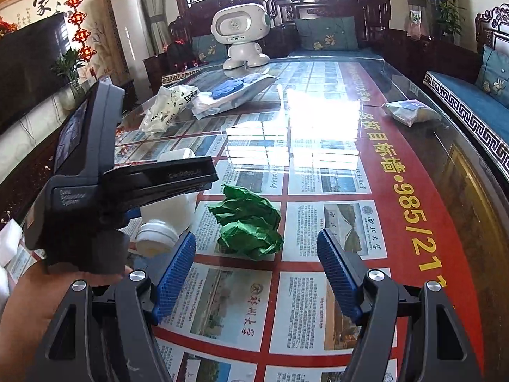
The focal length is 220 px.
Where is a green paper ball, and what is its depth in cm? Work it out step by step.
Position in the image: (247, 223)
Edge pixels: (236, 254), (255, 193)
Apparent size = √((255 - 236)² + (254 - 193)²) = 64 px
Real size ≈ 5.7 cm
Distance = focal length · real size / apparent size = 220 · 5.7 / 64 = 19.6 cm
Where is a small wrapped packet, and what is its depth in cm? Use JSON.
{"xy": [409, 112], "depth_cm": 30.5}
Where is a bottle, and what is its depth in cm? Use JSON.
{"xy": [167, 216], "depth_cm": 19.4}
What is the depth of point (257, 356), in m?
0.117
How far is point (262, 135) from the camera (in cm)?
35.2
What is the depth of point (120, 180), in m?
0.103
